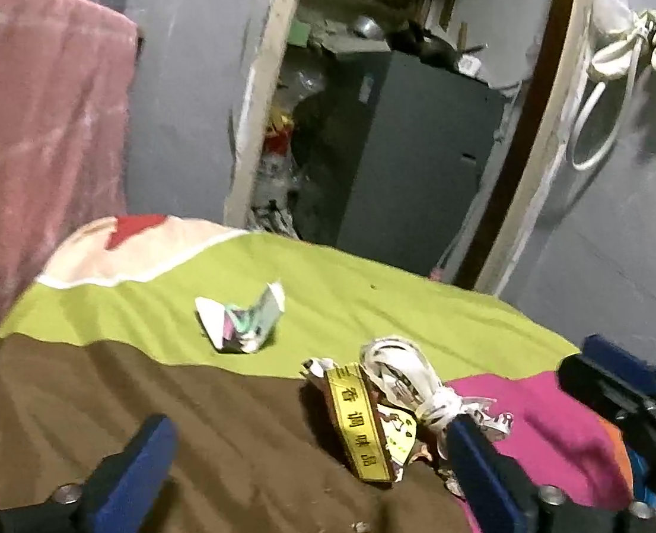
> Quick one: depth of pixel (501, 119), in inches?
44.9 in
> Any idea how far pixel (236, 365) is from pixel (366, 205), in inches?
39.9 in
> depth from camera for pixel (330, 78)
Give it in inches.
55.0 in
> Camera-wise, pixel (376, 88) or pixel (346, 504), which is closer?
pixel (346, 504)
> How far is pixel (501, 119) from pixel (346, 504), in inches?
53.0 in
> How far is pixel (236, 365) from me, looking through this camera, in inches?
8.1 in
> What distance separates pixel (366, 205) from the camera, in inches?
46.1 in
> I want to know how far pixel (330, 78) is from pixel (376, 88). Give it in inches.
18.7 in
